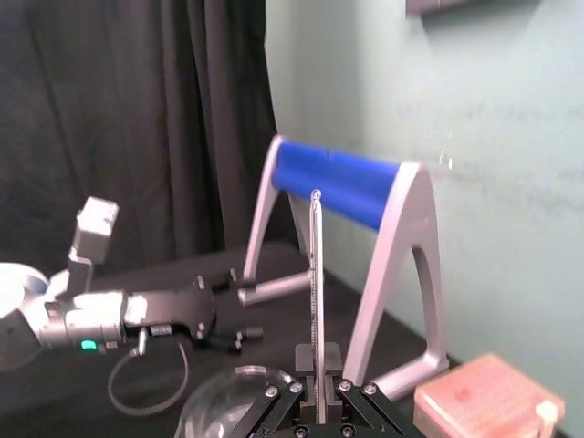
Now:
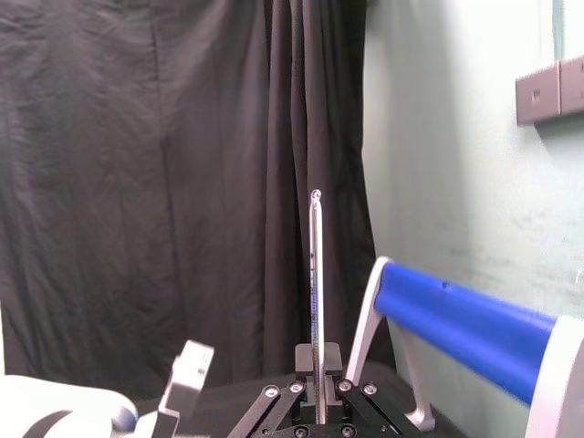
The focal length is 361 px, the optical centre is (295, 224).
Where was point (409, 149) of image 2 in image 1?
[312, 41]
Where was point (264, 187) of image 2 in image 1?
[162, 77]
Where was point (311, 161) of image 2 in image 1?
[211, 47]
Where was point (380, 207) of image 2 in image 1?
[284, 103]
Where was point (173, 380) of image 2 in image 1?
[81, 230]
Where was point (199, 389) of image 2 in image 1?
[107, 234]
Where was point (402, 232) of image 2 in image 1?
[305, 127]
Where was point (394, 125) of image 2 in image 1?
[298, 14]
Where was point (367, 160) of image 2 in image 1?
[272, 53]
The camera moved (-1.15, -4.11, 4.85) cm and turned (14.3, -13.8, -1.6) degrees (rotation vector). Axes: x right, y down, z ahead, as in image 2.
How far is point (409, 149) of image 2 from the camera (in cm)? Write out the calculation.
In image 1: (312, 41)
Lens distortion: small
With the camera's turn undone = (312, 41) rotated by (-14.3, 13.8, 1.6) degrees = (400, 140)
Disparity in x = 400 - 409 = -9 px, too small to triangulate
Depth by eye: about 106.7 cm
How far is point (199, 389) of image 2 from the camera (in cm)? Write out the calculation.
In image 1: (107, 234)
Lens distortion: small
With the camera's turn undone = (107, 234) rotated by (-14.3, 13.8, 1.6) degrees = (201, 318)
Disparity in y = 318 - 389 = -71 px
Pixels from centre = 318 - 224 = 94 px
Depth = (focal length * move down - pixels from centre * move ahead) / disparity = (361 * (-4.11) - 94 * 4.85) / (-71) = (-1483.71 - 455.9) / (-71) = -1939.61 / (-71) = 27.3 cm
